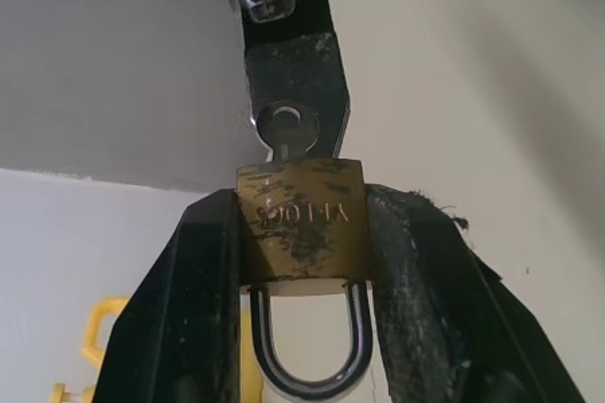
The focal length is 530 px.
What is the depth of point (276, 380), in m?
0.096
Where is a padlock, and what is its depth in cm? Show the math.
Position in the image: (303, 203)
Edge pixels: (301, 157), (312, 402)
Size in the image = √((312 − 301)² + (402 − 157)²) = 245 px
Real size ≈ 4.4 cm
Distance = focal length × real size ÷ size in the image = 530 × 4.4 ÷ 245 = 9.5 cm
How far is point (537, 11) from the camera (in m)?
0.217
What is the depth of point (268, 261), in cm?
9.0
